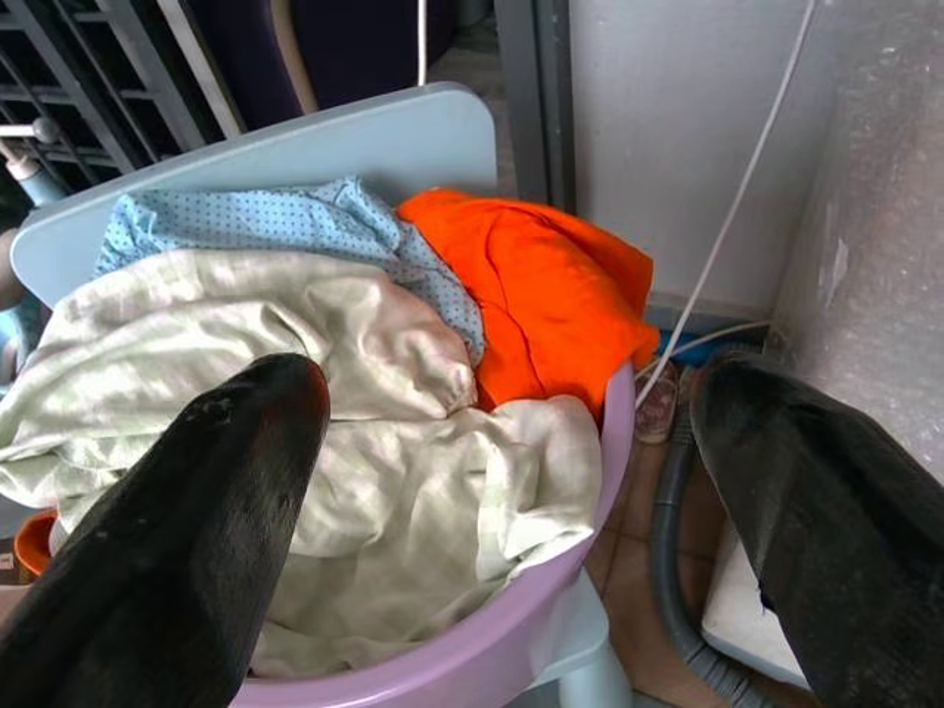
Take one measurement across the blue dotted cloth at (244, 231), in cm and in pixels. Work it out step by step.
True size ≈ 23.0 cm
Edge pixels: (118, 202), (460, 281)
Apparent size = √((460 - 118)² + (281 - 202)²) = 351 px
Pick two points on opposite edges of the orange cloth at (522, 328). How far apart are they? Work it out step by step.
True size ≈ 12.9 cm
Edge pixels: (515, 399), (535, 205)
Apparent size = √((535 - 515)² + (399 - 205)²) = 195 px
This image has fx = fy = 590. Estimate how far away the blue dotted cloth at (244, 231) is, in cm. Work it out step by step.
Depth = focal length × true size / apparent size = 590 × 23.0 / 351 = 38.7 cm
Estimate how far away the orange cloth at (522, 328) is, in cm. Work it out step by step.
Depth = focal length × true size / apparent size = 590 × 12.9 / 195 = 39.0 cm
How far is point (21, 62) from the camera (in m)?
1.088
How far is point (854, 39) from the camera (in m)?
0.224
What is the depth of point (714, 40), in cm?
71.9
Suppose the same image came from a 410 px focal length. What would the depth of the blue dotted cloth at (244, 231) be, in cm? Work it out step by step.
Depth = focal length × true size / apparent size = 410 × 23.0 / 351 = 26.9 cm
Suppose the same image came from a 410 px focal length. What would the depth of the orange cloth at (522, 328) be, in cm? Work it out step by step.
Depth = focal length × true size / apparent size = 410 × 12.9 / 195 = 27.1 cm
